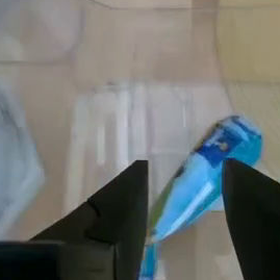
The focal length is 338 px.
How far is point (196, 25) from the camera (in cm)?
27.2
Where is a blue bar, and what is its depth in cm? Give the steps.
Pixel: (200, 186)
Edges: (167, 182), (204, 211)
Apparent size = √((204 − 167)² + (211 − 182)²) = 47 px
Physical size ≈ 2.9 cm
Distance from the camera = focal length × physical size / apparent size = 338 × 2.9 / 47 = 20.9 cm
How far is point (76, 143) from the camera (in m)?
0.252
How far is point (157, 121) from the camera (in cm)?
25.2
